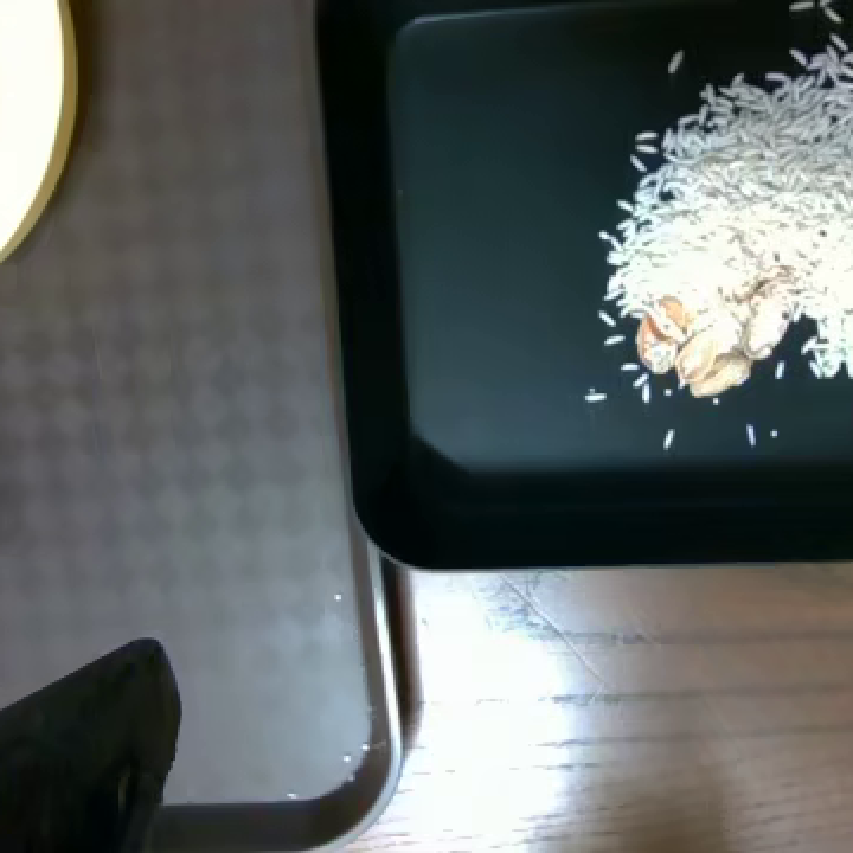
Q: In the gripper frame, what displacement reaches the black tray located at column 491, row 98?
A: Left 0.7 inches / up 2.5 inches / forward 8.0 inches
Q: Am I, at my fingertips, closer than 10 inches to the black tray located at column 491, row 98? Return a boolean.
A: True
